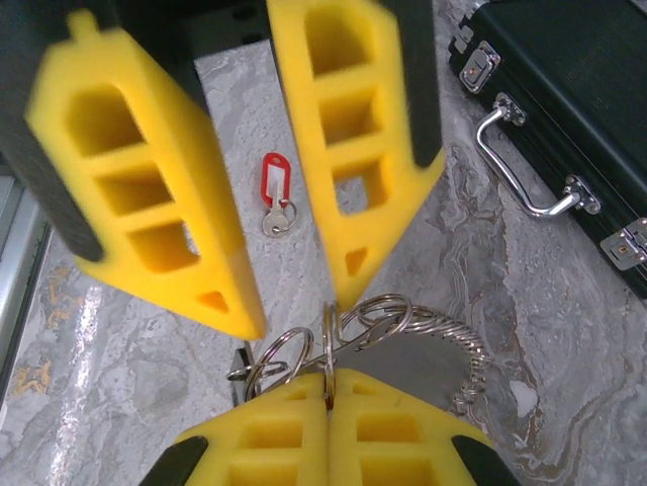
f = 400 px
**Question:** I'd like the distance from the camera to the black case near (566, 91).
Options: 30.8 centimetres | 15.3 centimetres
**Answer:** 30.8 centimetres

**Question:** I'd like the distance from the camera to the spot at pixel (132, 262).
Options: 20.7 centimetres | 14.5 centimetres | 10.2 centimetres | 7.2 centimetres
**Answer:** 7.2 centimetres

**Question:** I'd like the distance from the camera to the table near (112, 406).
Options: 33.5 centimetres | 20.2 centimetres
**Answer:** 20.2 centimetres

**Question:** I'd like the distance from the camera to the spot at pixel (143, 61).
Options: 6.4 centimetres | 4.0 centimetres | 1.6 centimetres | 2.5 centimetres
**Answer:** 6.4 centimetres

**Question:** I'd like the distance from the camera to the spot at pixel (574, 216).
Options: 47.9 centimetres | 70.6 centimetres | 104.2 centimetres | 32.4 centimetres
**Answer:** 32.4 centimetres

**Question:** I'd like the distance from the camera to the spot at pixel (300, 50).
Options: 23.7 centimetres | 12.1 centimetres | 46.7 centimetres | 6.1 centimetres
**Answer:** 6.1 centimetres

